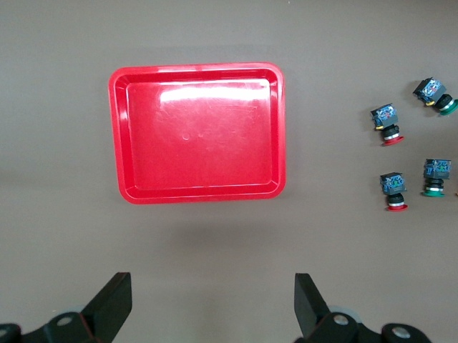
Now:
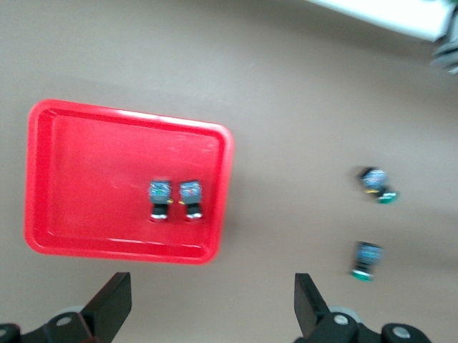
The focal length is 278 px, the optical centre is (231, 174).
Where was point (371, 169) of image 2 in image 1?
[428, 81]
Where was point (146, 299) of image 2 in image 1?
[227, 239]
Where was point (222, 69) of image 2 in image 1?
[262, 12]
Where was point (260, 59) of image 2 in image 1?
out of view
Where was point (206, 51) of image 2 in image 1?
out of view
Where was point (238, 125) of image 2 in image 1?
[285, 62]
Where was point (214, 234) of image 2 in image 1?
[280, 168]
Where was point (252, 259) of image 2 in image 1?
[319, 190]
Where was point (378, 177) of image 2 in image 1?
[437, 86]
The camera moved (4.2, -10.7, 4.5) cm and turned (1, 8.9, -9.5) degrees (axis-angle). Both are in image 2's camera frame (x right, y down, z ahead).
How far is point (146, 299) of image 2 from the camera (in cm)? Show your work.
Match in image 1: (227, 239)
Lens distortion: small
Corrected for the turn = (227, 239) rotated by (-1, -8.9, 9.5) degrees = (172, 240)
Disparity in y = 240 − 299 = -59 px
Pixels from centre = 240 − 174 = 66 px
Depth = (focal length × move down − pixels from centre × move ahead) ÷ disparity = (278 × (-10.7) − 66 × 4.5) ÷ (-59) = (-2974.6 − 297) ÷ (-59) = -3271.6 ÷ (-59) = 55.5 cm
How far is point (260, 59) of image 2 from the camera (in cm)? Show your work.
Match in image 1: out of view, so can't triangulate
Depth by eye ≈ 50.3 cm
